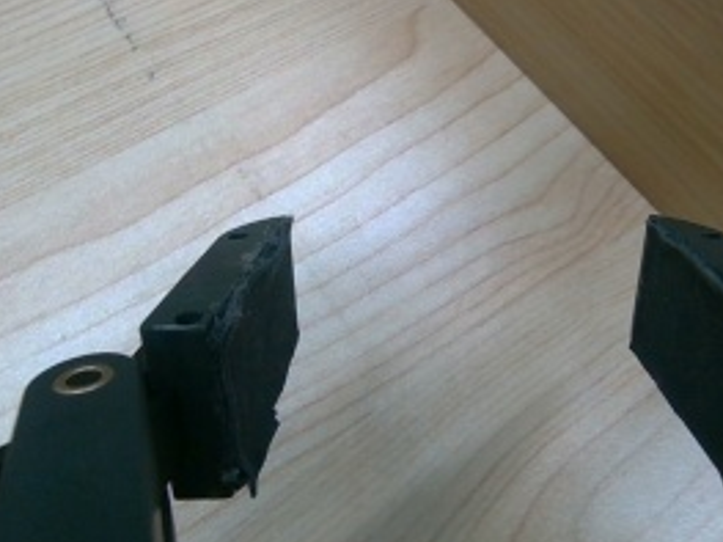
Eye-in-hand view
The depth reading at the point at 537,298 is 129 mm.
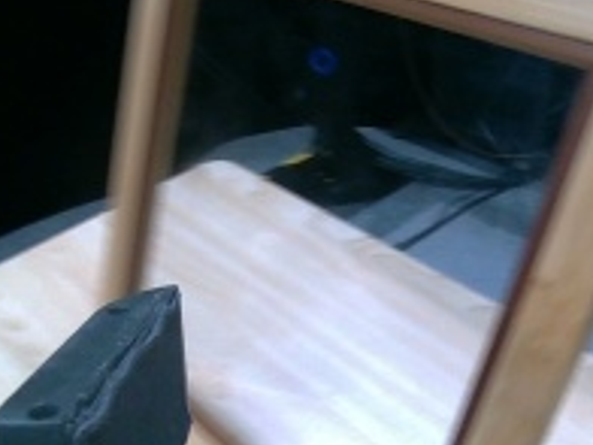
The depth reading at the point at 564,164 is 170 mm.
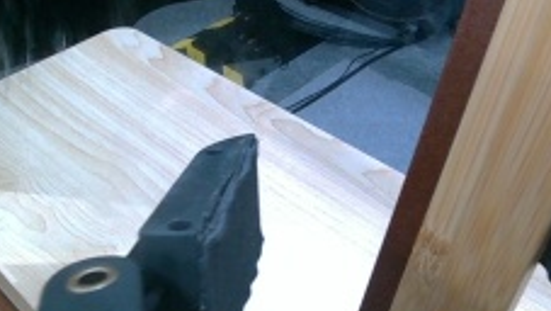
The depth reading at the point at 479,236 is 84 mm.
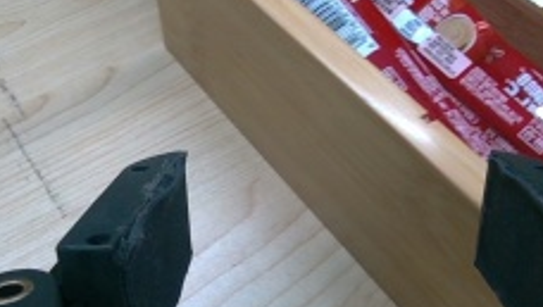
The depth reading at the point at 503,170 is 95 mm.
